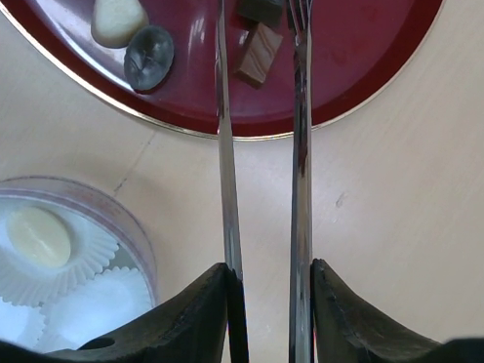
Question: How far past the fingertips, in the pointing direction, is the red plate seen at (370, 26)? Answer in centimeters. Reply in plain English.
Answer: I'd say 20.0 cm.

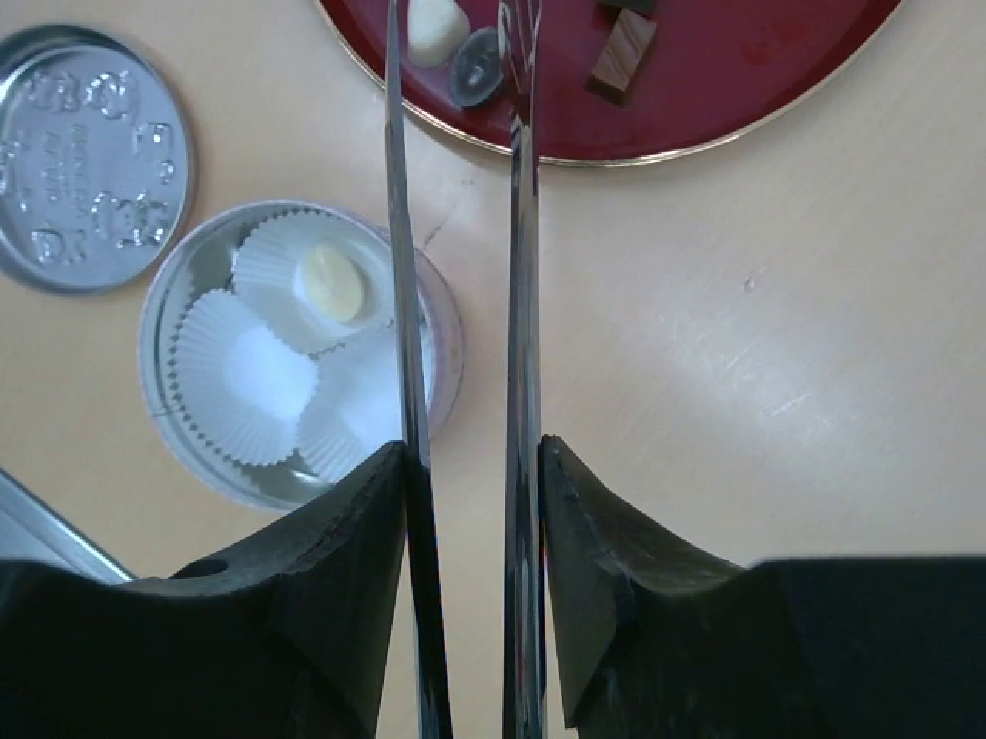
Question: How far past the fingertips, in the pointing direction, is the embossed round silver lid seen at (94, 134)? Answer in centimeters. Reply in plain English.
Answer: I'd say 22.0 cm.

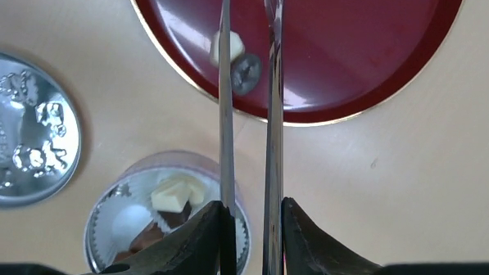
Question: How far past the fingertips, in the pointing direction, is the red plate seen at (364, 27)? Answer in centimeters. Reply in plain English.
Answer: I'd say 21.3 cm.

